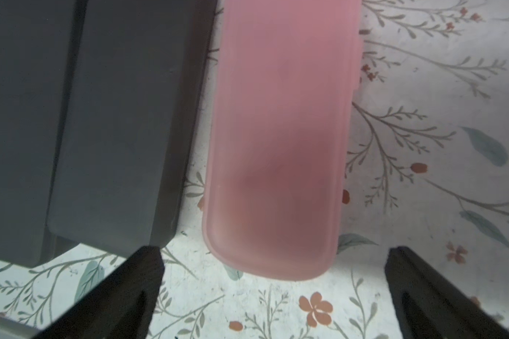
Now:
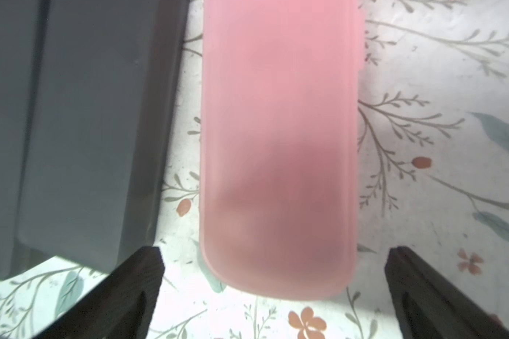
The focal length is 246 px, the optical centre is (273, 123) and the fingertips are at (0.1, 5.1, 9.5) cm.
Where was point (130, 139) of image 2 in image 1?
[163, 139]
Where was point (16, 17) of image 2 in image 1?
[51, 21]
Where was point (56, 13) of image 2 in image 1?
[92, 20]
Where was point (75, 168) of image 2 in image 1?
[107, 163]
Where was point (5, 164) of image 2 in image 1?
[36, 157]
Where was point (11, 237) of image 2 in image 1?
[42, 226]
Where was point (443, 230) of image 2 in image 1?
[435, 226]
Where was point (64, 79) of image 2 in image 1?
[99, 82]
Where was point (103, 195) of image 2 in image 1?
[133, 189]
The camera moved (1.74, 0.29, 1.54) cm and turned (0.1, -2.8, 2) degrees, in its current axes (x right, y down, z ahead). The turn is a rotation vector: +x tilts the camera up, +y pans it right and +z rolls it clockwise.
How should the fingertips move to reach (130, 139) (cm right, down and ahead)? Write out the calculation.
In image 1: (163, 139)
Lens distortion: small
Without the rotation = (163, 139) rotated by (-0.1, 2.8, -2) degrees = (178, 143)
Parallax in x = 178 − 130 = 48 px
Pixels from centre = 178 − 273 = -95 px
Depth = (focal length × move right − pixels from centre × move ahead) ÷ parallax = (246 × 1.74 − (-95) × 1.54) ÷ 48 = (428.04 − (-146.3)) ÷ 48 = 574.34 ÷ 48 = 12.0 cm
Right of the camera = (x − centre x) × depth ÷ focal length = (130 − 273) × 12.0 ÷ 246 = -7.0 cm
Down from the camera = (y − centre y) × depth ÷ focal length = (139 − 123) × 12.0 ÷ 246 = 0.8 cm
Offset = (right, down, depth) − fingertips = (-7.0, 0.8, 12.0) − (0.1, 5.1, 9.5) = (-7.1, -4.3, 2.5) cm
Would the fingertips close on that exact spot? no
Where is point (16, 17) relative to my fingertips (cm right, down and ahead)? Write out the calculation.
In image 1: (51, 21)
Lens distortion: small
Without the rotation = (51, 21) rotated by (-0.1, 2.8, -2) degrees = (69, 33)
Parallax in x = 69 − 16 = 53 px
Pixels from centre = 69 − 273 = -204 px
Depth = (focal length × move right − pixels from centre × move ahead) ÷ parallax = (246 × 1.74 − (-204) × 1.54) ÷ 53 = (428.04 − (-314.16)) ÷ 53 = 742.2 ÷ 53 = 14.0 cm
Right of the camera ≈ -14.7 cm
Down from the camera ≈ -5.7 cm
Offset = (right, down, depth) − fingertips = (-14.7, -5.7, 14.0) − (0.1, 5.1, 9.5) = (-14.8, -10.8, 4.5) cm
Would the fingertips close on that exact spot? no
